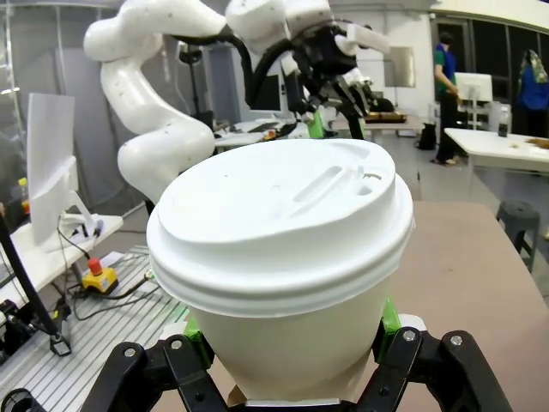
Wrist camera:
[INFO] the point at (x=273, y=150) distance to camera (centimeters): 11
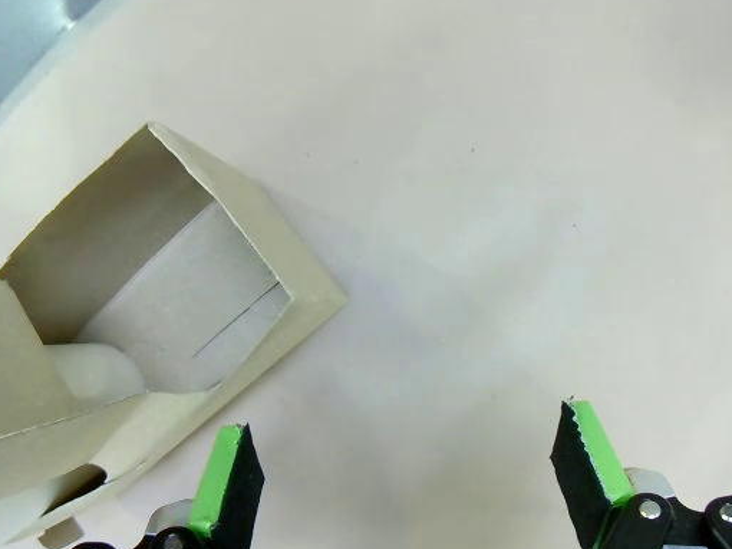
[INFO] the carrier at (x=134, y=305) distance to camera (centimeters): 26
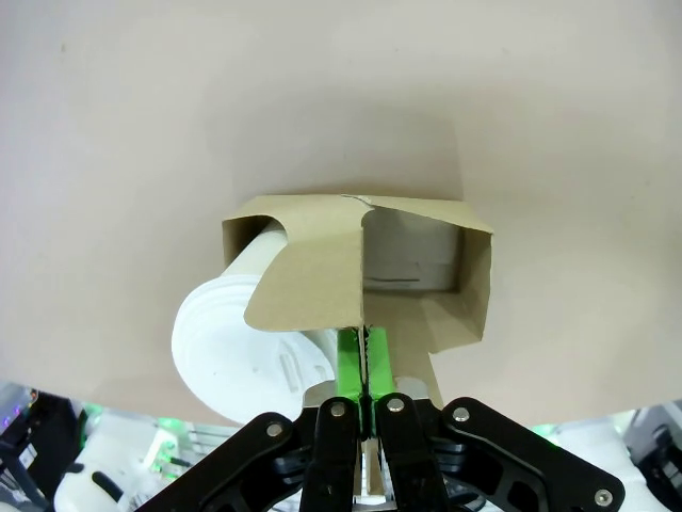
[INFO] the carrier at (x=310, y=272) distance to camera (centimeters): 18
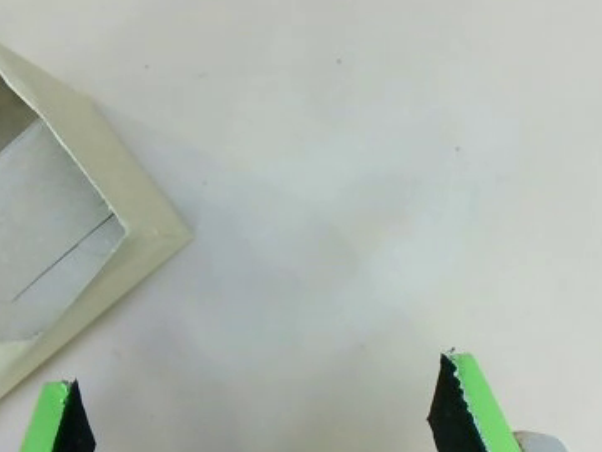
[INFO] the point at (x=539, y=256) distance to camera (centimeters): 24
